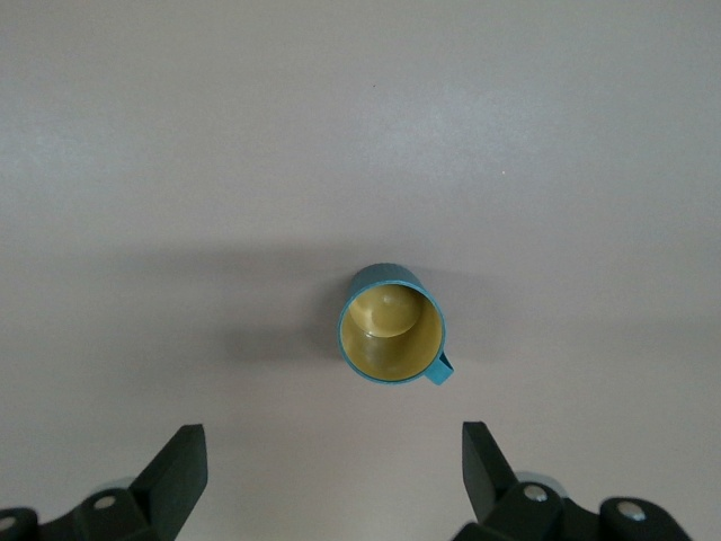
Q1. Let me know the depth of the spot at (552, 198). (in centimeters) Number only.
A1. 39.7

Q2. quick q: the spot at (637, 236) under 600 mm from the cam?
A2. Yep.

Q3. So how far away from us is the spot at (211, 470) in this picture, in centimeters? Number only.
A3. 45.8

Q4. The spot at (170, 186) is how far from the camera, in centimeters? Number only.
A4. 40.1

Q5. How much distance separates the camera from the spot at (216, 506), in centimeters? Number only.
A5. 46.7

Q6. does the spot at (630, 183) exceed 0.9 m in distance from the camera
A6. Nope.

